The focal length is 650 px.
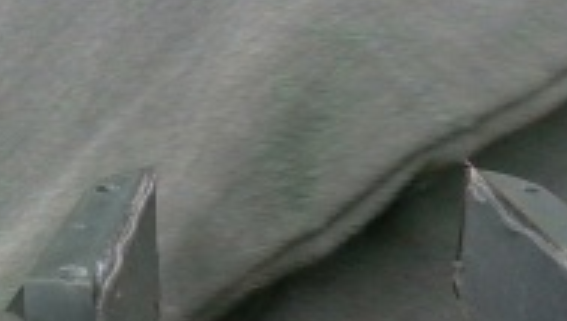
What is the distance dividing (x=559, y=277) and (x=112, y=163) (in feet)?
0.373

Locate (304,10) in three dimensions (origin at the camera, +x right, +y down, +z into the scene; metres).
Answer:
(0.005, -0.037, 0.161)

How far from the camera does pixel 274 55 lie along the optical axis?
156 millimetres

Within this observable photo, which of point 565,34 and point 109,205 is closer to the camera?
point 109,205

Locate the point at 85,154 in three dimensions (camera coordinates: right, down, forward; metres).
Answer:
(-0.051, -0.002, 0.164)

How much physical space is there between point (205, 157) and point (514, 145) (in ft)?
0.285

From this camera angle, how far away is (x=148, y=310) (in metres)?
0.088

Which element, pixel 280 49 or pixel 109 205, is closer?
pixel 109 205

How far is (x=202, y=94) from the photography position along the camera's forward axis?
16.2 cm

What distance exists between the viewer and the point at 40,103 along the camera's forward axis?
0.176 meters

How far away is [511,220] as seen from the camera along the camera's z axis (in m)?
0.086

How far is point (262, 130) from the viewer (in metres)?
0.149

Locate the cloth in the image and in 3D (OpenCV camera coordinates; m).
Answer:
[247, 70], at (-0.009, -0.022, 0.158)

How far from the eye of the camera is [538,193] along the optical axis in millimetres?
92

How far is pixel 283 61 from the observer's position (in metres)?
0.155
